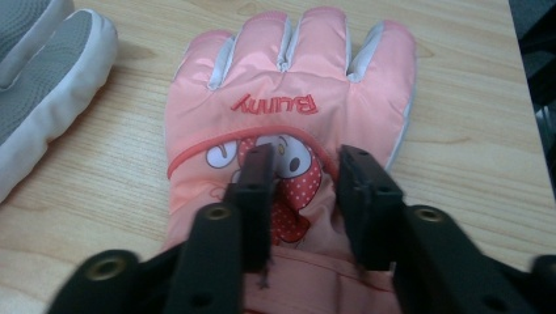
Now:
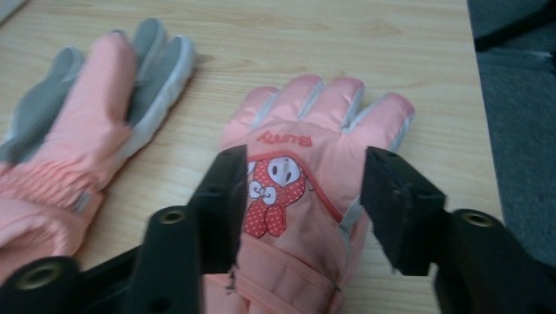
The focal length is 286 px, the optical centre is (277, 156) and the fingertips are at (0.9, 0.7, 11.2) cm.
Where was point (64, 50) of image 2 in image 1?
out of view
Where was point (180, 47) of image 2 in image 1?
[89, 28]
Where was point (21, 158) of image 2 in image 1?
out of view
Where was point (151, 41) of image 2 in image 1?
[35, 13]
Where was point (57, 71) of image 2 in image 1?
out of view
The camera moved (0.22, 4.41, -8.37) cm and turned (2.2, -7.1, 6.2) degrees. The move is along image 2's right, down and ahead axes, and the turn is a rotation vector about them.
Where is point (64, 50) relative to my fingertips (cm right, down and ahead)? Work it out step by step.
Same point in image 1: out of view, so can't triangulate
Depth: about 23.8 cm
Right of the camera: about -17.9 cm
Down from the camera: about -9.0 cm
Offset = (right, down, depth) - fingertips = (-17.9, -9.0, 23.8) - (0.9, 0.7, 11.2) = (-18.8, -9.7, 12.6) cm
Between the fingers? no
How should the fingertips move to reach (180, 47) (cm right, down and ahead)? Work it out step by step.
Same point in image 1: (89, 28)
Lens distortion: small
With the camera's turn undone = (89, 28) rotated by (-2.2, 7.1, -6.2) degrees = (128, 67)
Shift in x = 128 - 180 = -52 px
Pixels from centre = 128 - 277 = -149 px
Depth = (focal length * move right - pixels from centre * move ahead) / shift = (286 * 0.22 - (-149) * (-8.37)) / (-52) = (62.92 - 1247.13) / (-52) = -1184.21 / (-52) = 22.8 cm
Right of the camera = (x - centre x) * depth / focal length = (180 - 277) * 22.8 / 286 = -7.7 cm
Down from the camera = (y - centre y) * depth / focal length = (47 - 156) * 22.8 / 286 = -8.7 cm
Offset = (right, down, depth) - fingertips = (-7.7, -8.7, 22.8) - (0.9, 0.7, 11.2) = (-8.6, -9.4, 11.6) cm
Between the fingers? no
